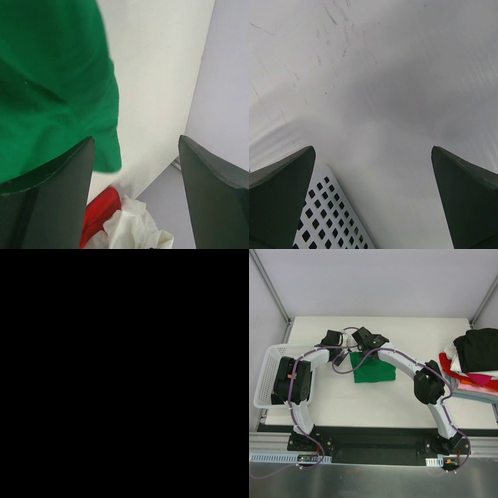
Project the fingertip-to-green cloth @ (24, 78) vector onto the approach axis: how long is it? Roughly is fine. I'd say 0.05 meters.
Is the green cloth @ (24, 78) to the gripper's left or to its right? Should be left.
